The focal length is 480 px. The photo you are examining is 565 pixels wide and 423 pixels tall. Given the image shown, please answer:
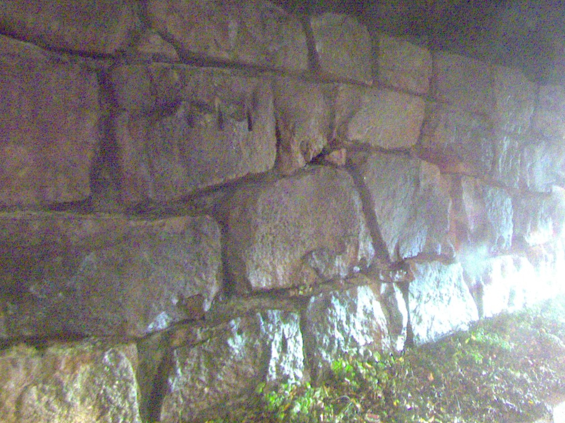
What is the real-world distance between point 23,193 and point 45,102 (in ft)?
1.32

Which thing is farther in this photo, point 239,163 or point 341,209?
point 341,209

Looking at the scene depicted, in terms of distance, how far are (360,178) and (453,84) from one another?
1.44m

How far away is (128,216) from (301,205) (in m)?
1.03

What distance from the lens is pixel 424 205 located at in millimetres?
3720

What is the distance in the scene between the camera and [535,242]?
4.82 m

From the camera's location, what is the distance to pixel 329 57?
3.19m

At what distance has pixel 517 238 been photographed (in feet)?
15.0

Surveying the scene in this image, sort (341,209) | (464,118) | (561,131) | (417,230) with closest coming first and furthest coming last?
(341,209), (417,230), (464,118), (561,131)

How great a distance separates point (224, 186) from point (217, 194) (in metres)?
0.08

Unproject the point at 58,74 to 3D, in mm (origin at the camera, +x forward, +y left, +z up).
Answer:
(2283, 1007, 607)

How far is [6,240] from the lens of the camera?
7.04 feet

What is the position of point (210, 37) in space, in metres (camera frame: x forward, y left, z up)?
(2.69, 0.40, 0.94)

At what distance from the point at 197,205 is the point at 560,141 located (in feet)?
15.0

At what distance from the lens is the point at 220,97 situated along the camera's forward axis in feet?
8.86

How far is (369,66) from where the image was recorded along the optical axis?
341 centimetres

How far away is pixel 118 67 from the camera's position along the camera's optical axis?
8.03 ft

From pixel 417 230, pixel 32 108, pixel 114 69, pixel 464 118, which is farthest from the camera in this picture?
pixel 464 118

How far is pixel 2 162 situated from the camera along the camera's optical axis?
220 cm

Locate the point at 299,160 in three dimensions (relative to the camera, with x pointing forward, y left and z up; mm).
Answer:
(3060, -115, 315)

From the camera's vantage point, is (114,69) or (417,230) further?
(417,230)

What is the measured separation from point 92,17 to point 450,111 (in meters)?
2.82

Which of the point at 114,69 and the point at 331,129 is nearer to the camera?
the point at 114,69
